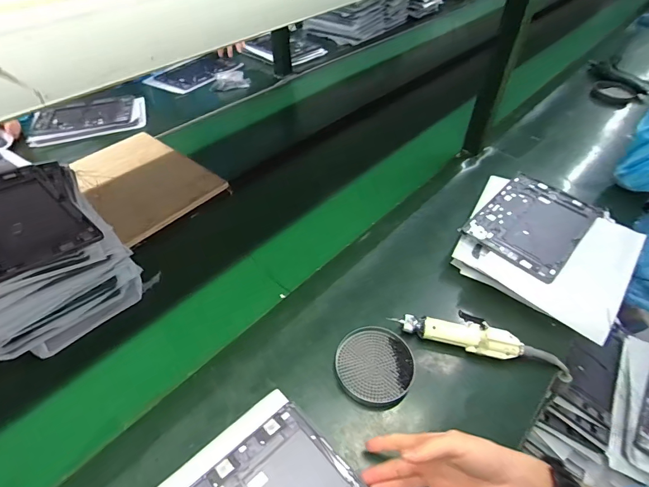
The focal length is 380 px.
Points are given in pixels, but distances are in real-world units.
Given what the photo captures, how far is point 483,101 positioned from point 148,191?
0.744 meters

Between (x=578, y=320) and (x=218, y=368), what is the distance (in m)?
0.528

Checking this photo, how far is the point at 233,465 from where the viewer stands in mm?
458

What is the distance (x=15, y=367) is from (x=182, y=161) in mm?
518

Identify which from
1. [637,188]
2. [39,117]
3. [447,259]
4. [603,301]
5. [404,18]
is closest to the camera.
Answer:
[603,301]

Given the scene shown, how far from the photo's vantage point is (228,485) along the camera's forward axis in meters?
0.445

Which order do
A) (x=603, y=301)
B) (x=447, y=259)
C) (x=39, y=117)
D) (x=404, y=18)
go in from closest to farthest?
(x=603, y=301) < (x=447, y=259) < (x=39, y=117) < (x=404, y=18)

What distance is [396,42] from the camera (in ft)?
5.451

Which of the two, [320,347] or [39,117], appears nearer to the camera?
[320,347]

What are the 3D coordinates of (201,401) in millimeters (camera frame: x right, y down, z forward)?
(-165, 212, 512)

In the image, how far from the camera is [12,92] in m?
0.240

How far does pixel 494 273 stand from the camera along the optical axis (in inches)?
24.81

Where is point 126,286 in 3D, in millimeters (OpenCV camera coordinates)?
(-328, 72, 631)

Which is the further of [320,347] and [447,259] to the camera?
[447,259]

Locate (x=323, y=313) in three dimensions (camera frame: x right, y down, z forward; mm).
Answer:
(-1, 113, 618)

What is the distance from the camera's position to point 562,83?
1037 millimetres

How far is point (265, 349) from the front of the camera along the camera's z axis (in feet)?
1.860

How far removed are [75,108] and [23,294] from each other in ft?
2.699

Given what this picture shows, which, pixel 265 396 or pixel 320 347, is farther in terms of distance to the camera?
pixel 320 347

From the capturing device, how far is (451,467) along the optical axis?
1.328 ft

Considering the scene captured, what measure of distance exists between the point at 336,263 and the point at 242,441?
1.045 ft

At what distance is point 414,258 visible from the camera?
700 millimetres

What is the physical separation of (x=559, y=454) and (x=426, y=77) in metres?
1.106
